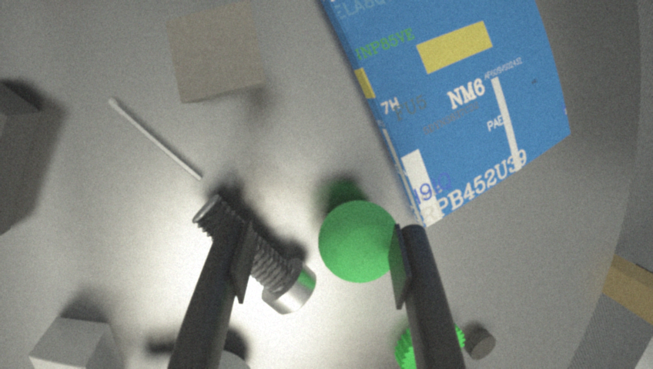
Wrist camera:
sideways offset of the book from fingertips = Right 72 millimetres.
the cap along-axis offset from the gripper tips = 14 millimetres.
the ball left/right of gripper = Right.
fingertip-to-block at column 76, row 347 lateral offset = Left 151 millimetres.
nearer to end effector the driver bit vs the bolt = The bolt.
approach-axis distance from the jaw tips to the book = 63 millimetres.
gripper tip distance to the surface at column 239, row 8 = 104 millimetres.
